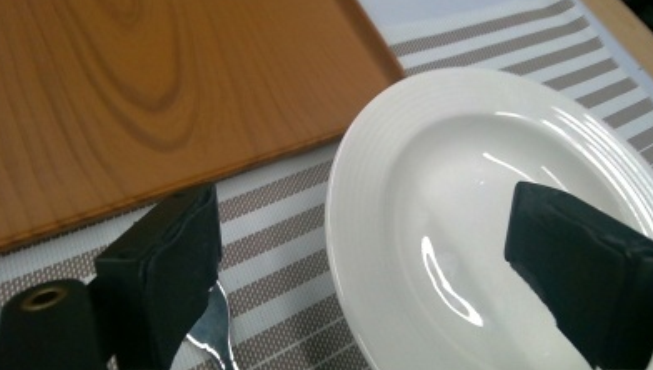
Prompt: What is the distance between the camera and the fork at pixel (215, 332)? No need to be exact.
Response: The distance from the camera to the fork at pixel (215, 332) is 163 millimeters.

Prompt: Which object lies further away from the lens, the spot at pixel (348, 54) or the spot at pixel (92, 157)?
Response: Measured from the camera, the farther of the spot at pixel (348, 54) and the spot at pixel (92, 157) is the spot at pixel (348, 54).

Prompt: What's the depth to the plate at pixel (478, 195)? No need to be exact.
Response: From the viewpoint of this photo, the plate at pixel (478, 195) is 217 millimeters away.

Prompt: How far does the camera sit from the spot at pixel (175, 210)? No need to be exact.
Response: From where the picture was taken, the spot at pixel (175, 210) is about 80 millimeters away.

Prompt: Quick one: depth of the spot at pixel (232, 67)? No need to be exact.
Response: From the viewpoint of this photo, the spot at pixel (232, 67) is 225 millimeters away.

